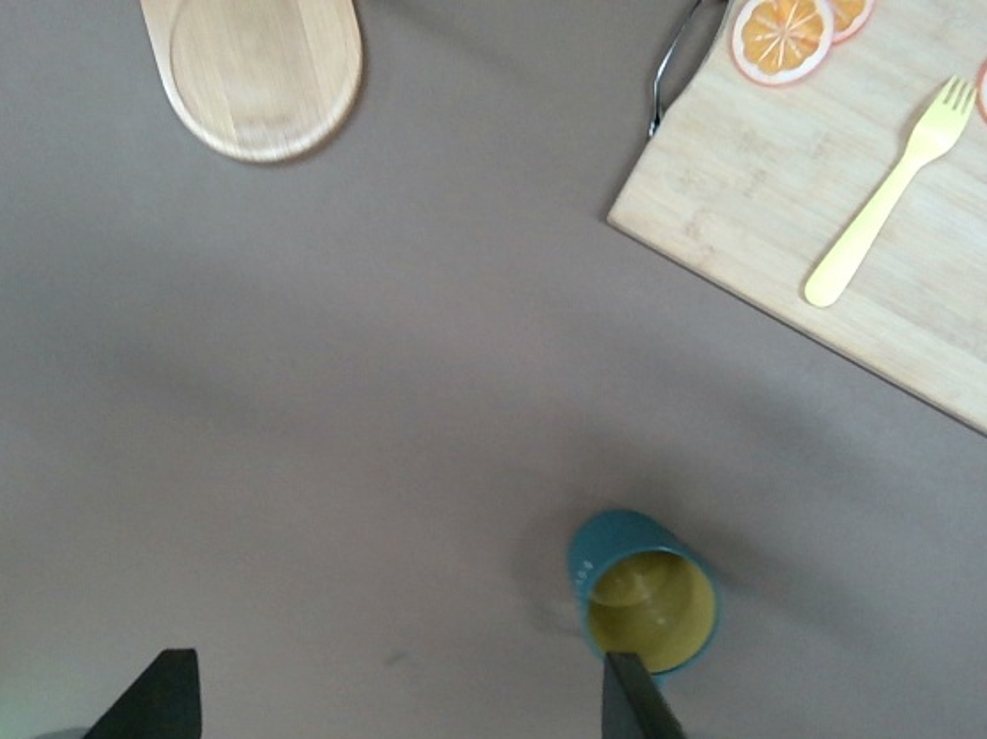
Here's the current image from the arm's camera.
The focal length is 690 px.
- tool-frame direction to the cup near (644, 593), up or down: Down
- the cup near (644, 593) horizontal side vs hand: Right
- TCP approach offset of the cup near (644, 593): 32.0 centimetres
